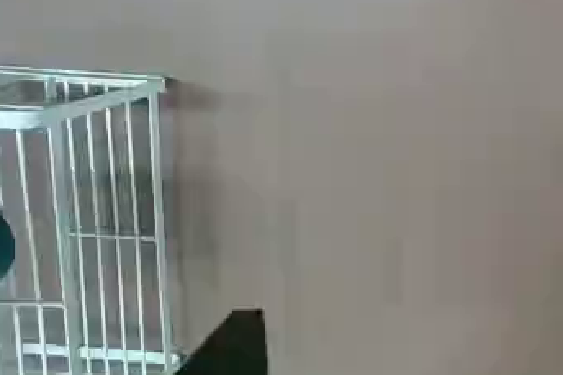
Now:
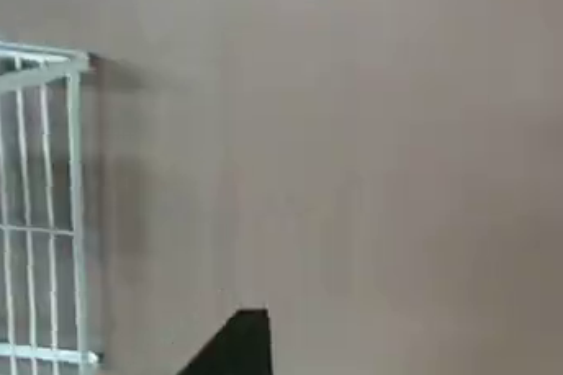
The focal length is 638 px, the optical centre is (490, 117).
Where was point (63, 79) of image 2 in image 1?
[143, 99]
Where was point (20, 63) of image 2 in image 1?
[107, 88]
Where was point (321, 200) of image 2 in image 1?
[375, 199]
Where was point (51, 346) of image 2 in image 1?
[139, 348]
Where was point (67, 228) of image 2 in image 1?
[151, 235]
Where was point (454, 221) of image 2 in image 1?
[498, 212]
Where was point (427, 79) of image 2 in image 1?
[466, 80]
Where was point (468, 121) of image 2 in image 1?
[506, 117]
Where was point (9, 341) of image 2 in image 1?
[103, 345]
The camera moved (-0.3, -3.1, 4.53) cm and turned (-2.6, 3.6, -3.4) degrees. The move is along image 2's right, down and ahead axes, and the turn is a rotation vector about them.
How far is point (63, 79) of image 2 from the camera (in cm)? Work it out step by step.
Match in image 1: (143, 99)
Lens distortion: too large to triangulate
Estimated depth ≈ 53.8 cm
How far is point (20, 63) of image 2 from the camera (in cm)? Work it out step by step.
Match in image 1: (107, 88)
Lens distortion: too large to triangulate
Estimated depth ≈ 52.9 cm
